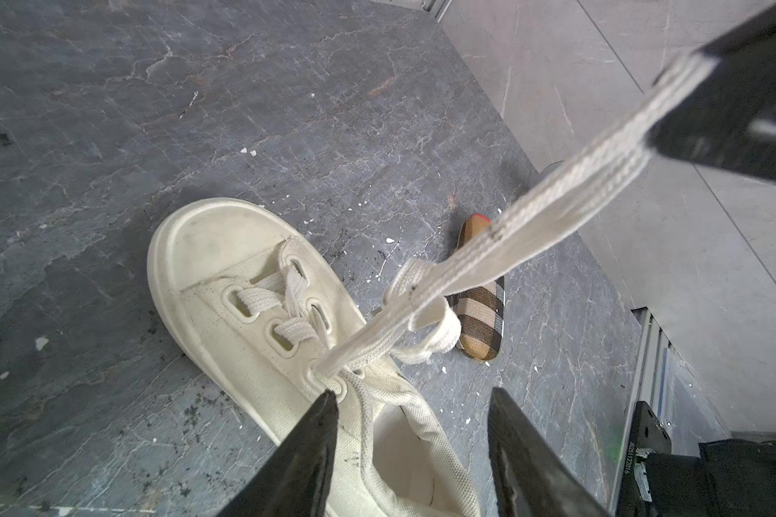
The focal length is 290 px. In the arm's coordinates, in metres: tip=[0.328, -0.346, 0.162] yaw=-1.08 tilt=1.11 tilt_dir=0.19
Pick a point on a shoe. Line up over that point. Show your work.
Shoe: pixel (257, 307)
Where the gripper would land: (307, 426)
Error right in the image ≈ -0.051 m
Error up in the image ≈ 0.050 m
Image right, in the arm's axes = (cos(yaw), sin(yaw)) = (cos(-1.08), sin(-1.08)) = (0.471, -0.882)
Image up, in the arm's axes = (-sin(yaw), cos(yaw)) = (0.882, 0.471)
Move = error right * image right + error up * image up = -0.051 * (0.471, -0.882) + 0.050 * (0.882, 0.471) = (0.020, 0.069) m
New position = tip + move = (0.328, -0.346) + (0.020, 0.069) = (0.348, -0.277) m
Length of the move = sqrt(0.020^2 + 0.069^2) = 0.072 m
Lined up before the move (within 0.02 m)? 0.072 >= 0.02, so no
